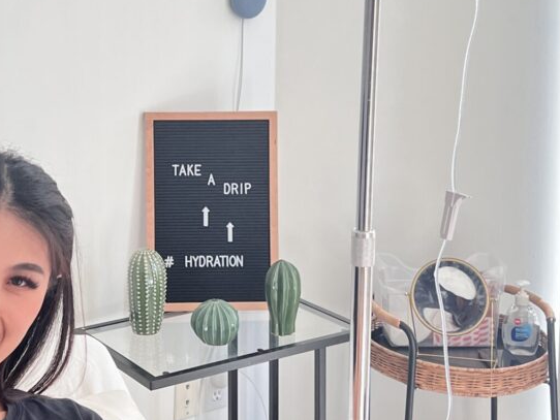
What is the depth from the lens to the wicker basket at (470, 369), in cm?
204.7
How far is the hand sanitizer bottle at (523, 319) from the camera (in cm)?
211.5
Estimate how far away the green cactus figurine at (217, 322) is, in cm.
193.1
